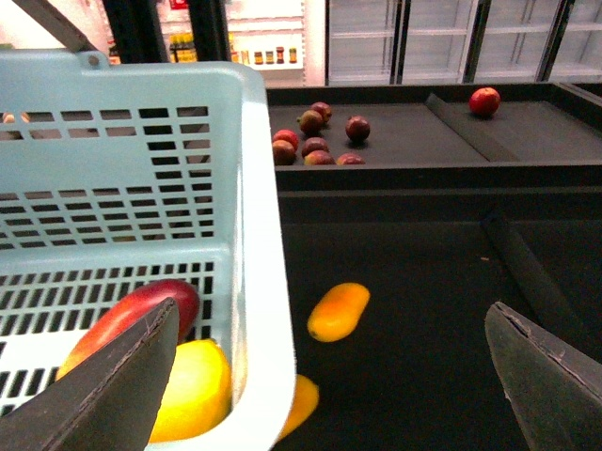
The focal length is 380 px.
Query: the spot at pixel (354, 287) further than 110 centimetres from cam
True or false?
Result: False.
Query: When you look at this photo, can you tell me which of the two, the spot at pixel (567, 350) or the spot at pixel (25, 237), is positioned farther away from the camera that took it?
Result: The spot at pixel (25, 237).
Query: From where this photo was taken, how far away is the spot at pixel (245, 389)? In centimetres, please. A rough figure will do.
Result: 13 centimetres.
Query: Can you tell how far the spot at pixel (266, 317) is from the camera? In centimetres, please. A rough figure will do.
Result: 15 centimetres.
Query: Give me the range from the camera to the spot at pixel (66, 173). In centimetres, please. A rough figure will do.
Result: 33 centimetres.
